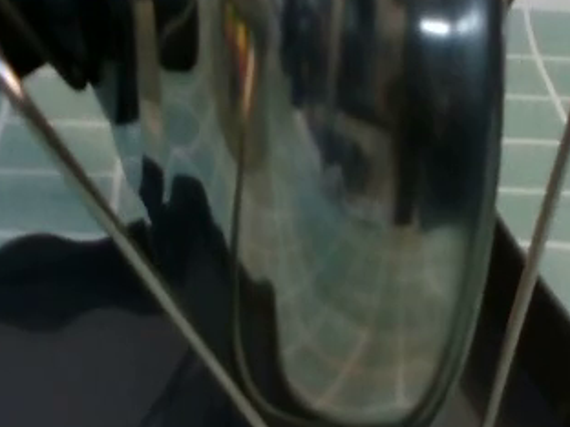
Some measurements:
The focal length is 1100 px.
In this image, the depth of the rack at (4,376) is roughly 35.8 cm.
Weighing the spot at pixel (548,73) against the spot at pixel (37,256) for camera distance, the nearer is the spot at pixel (37,256).
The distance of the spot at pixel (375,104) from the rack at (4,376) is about 20.7 cm.
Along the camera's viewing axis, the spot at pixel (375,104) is 19.3 cm out.
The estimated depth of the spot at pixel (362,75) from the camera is 19.2 cm.
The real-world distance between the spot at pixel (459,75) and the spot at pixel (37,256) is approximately 24.2 cm.
